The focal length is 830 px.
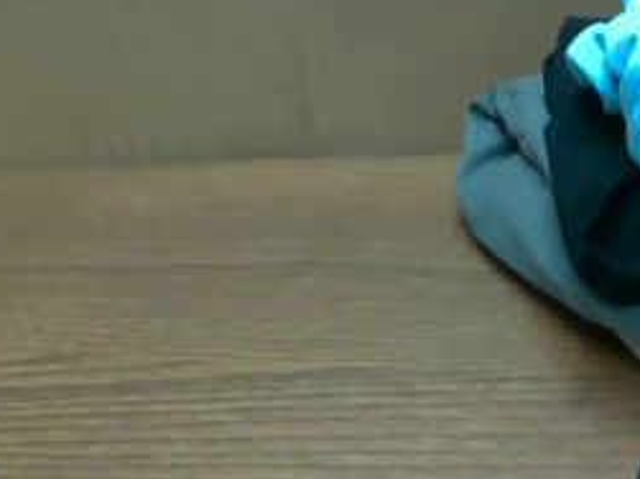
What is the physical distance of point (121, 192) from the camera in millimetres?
624

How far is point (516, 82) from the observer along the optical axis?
52.3 centimetres

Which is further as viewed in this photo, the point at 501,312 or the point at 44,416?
the point at 501,312

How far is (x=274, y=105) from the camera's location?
2.121ft

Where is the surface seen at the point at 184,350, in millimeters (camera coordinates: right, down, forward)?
(-73, 59, 441)

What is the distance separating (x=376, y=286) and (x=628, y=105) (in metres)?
0.178

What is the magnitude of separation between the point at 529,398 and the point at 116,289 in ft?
0.820

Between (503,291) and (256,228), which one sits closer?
(503,291)

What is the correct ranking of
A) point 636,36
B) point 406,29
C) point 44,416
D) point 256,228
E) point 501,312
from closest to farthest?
1. point 636,36
2. point 44,416
3. point 501,312
4. point 256,228
5. point 406,29

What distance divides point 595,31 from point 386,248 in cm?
18.5

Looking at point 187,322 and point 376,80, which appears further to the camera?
point 376,80

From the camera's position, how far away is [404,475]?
0.354 m

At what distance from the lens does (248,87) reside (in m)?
0.641

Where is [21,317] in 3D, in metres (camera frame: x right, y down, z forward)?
(-0.177, 0.046, 0.481)

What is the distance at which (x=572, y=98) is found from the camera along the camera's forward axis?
0.419 m

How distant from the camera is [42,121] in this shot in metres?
0.672

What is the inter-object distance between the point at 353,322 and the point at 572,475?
142 millimetres

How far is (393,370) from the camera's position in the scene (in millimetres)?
414

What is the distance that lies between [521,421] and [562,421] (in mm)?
17

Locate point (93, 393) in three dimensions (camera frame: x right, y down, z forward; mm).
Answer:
(-115, 77, 414)

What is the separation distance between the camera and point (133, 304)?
483 mm

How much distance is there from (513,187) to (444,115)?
0.566ft

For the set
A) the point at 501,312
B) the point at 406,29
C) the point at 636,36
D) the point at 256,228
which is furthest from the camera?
the point at 406,29
